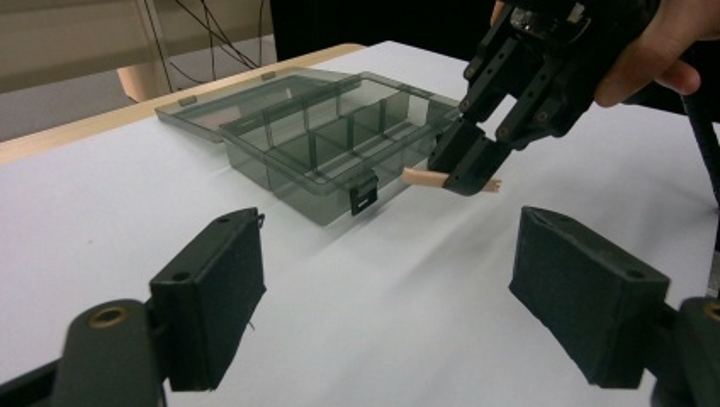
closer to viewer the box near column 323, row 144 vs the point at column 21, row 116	box near column 323, row 144
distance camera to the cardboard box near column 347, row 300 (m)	No cardboard box in view
